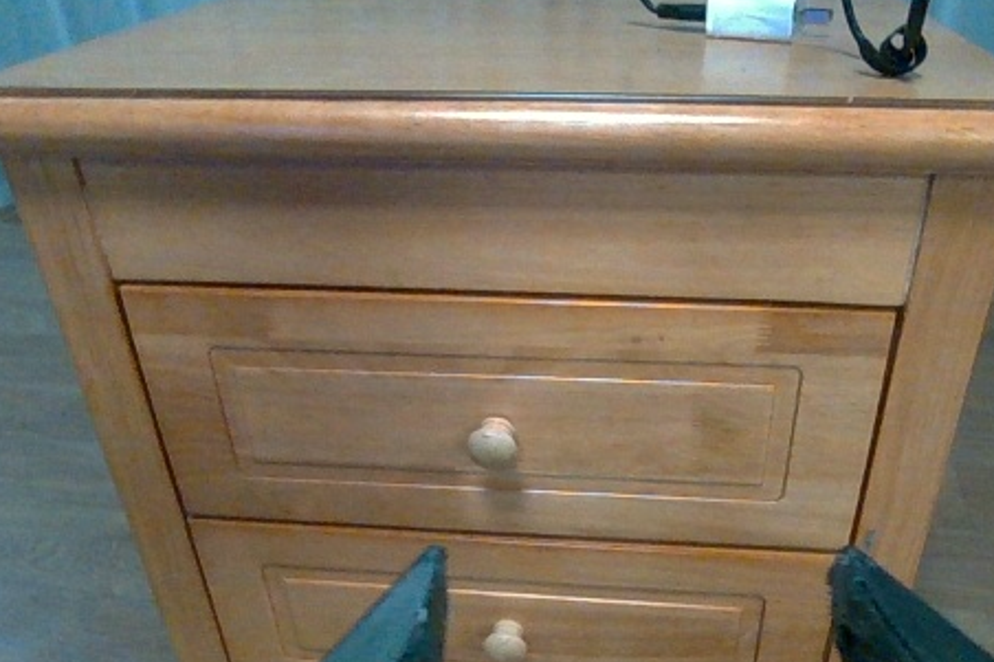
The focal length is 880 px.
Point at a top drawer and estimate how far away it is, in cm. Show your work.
Location: (755, 238)
Opposite edges: (96, 219), (916, 242)
Size in pixels = √((916 - 96)² + (242 - 219)²) = 820 px
True size ≈ 36.7 cm
Depth = focal length · true size / size in pixels = 880 · 36.7 / 820 = 39.4 cm
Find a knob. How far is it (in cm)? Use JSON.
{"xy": [495, 438], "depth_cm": 42.3}
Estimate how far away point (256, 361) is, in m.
0.435
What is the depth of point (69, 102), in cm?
37.3
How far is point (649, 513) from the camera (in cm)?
45.9
